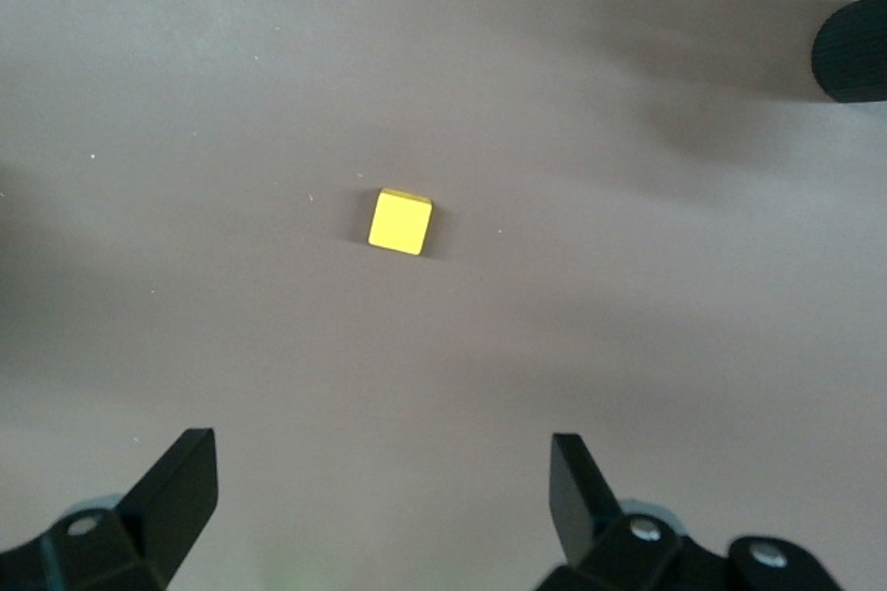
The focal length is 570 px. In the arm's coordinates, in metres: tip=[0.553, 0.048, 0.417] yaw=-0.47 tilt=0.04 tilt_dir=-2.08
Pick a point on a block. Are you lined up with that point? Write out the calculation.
Block: at (398, 220)
Spot straight below the gripper: (411, 242)
Offset right in the image ≈ -0.012 m
Offset up in the image ≈ 0.021 m
Image right, in the arm's axes = (cos(yaw), sin(yaw)) = (cos(-0.47), sin(-0.47)) = (0.892, -0.453)
Image up, in the arm's axes = (-sin(yaw), cos(yaw)) = (0.453, 0.892)
Move = offset right × image right + offset up × image up = -0.012 × (0.892, -0.453) + 0.021 × (0.453, 0.892) = (-0.001, 0.024) m
Target = tip + move = (0.553, 0.048) + (-0.001, 0.024) = (0.552, 0.072) m
Length of the move = √((-0.001)² + 0.024²) = 0.024 m
Lined up (within 0.02 m)? 0.024 ≥ 0.02, so no
